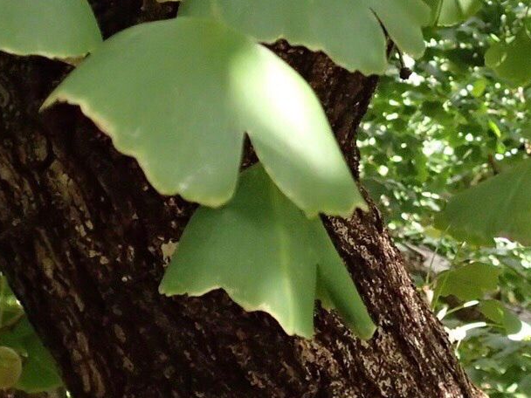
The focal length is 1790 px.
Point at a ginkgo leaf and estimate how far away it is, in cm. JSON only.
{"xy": [210, 113], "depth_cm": 35.6}
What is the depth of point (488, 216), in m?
0.532
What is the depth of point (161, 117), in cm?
35.3
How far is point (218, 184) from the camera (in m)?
0.350
